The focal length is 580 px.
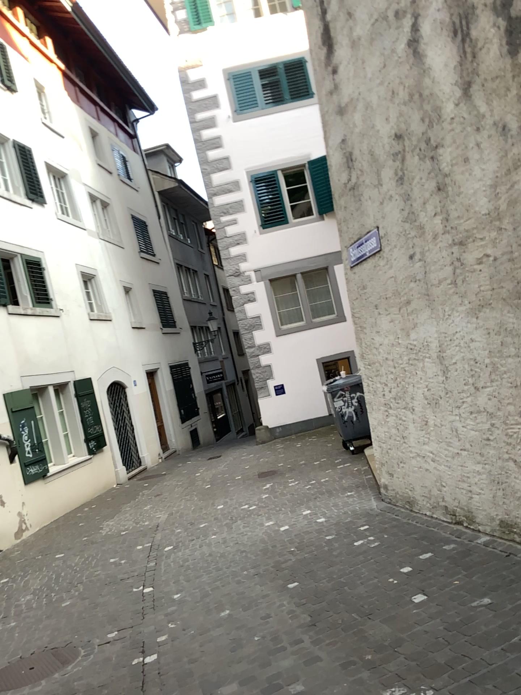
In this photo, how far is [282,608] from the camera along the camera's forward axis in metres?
4.14

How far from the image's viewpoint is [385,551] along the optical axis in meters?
4.58

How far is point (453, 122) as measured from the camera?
363cm

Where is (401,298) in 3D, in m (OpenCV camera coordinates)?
(1.23, -0.36, 4.98)

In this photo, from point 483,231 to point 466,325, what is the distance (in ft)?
2.30

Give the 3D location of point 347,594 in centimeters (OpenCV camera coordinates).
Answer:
(61, 176, 397)

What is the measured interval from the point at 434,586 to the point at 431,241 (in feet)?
7.73

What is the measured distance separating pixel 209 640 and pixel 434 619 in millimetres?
1638

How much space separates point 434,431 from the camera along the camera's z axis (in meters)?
4.73

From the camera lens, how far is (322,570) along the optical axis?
15.2 ft

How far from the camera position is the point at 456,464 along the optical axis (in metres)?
4.47

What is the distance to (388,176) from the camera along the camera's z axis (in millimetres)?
4762

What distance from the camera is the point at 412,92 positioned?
4.08 meters

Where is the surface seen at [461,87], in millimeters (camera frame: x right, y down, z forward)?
(1225, -1533, 3490)

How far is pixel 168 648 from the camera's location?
4082 mm
